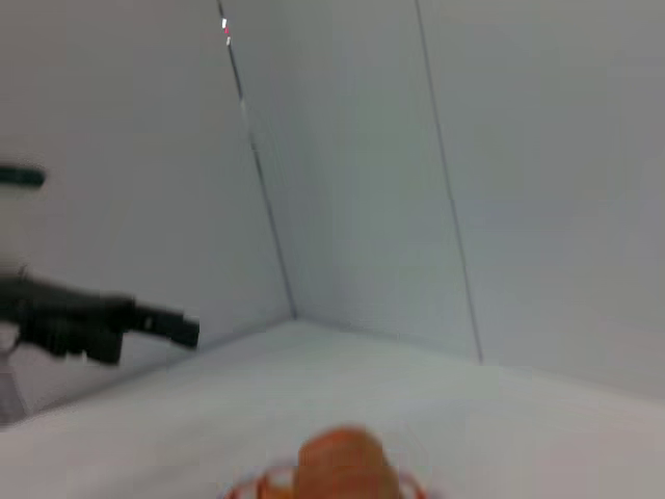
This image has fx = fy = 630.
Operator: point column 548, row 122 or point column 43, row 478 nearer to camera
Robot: point column 548, row 122
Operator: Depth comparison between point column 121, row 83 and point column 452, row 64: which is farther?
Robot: point column 121, row 83
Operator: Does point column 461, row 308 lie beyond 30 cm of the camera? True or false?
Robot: true
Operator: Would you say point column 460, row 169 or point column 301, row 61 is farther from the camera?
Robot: point column 301, row 61
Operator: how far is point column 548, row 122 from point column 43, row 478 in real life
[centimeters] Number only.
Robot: 56.7
